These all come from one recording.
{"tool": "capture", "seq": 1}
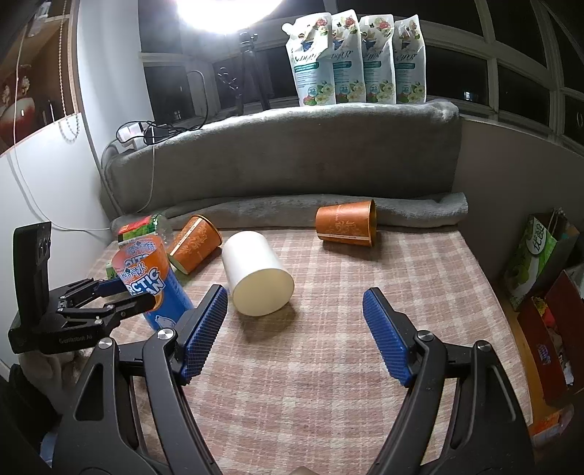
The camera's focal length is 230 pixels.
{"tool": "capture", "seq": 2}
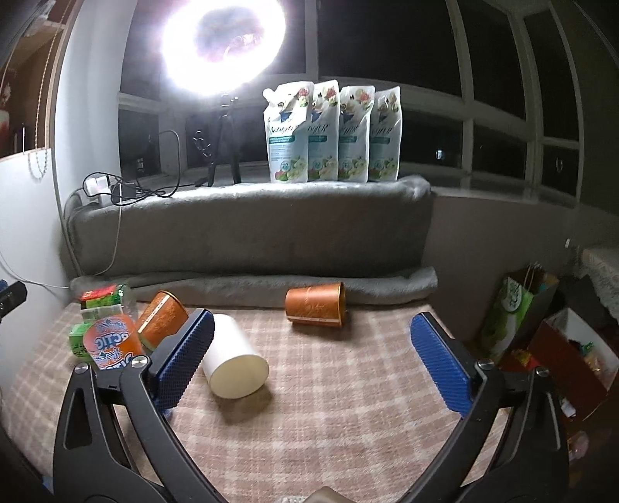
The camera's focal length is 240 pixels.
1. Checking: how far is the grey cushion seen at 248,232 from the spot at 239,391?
about 10.1 inches
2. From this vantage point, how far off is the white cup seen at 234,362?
about 8.5 inches
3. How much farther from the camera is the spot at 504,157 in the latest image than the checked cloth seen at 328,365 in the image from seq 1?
34.7 inches
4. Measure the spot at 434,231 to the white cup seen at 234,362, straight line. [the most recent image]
about 15.8 inches
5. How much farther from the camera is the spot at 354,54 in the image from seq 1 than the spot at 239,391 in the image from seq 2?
4.3 inches
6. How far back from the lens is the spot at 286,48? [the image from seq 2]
about 33.9 inches
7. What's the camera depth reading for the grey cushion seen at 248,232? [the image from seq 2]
about 15.8 inches
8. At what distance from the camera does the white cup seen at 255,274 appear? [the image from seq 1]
about 8.9 inches
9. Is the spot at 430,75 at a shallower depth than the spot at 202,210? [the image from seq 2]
no
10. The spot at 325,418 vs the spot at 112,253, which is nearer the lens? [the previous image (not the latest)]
the spot at 325,418
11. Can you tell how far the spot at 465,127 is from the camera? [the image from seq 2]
about 40.4 inches
